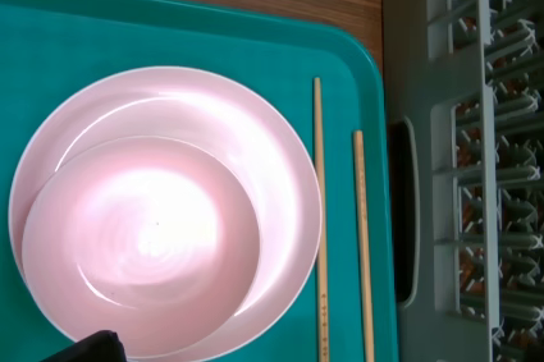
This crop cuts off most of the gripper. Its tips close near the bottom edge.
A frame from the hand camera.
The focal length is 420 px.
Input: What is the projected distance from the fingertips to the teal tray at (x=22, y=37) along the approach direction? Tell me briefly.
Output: The teal tray is 19.0 cm ahead.
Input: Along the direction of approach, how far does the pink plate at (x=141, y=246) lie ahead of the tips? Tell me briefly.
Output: Roughly 15.3 cm.
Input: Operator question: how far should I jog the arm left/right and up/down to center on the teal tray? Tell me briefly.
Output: 17.7 cm left and 5.5 cm up, roughly.
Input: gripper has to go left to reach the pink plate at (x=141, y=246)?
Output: yes
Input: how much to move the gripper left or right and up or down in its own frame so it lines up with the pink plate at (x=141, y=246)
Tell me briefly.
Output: Go 11.5 cm left and 6.5 cm down.
